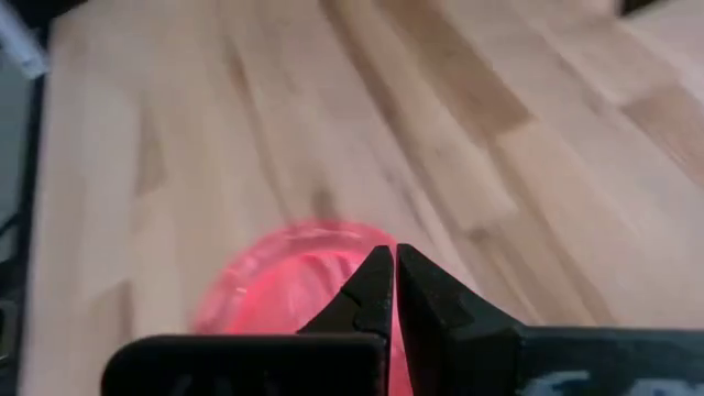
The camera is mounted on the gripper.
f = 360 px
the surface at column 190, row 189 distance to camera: 29.2 cm
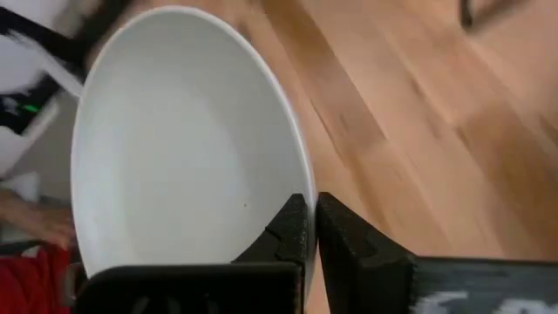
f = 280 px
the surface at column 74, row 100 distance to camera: 60.4 cm
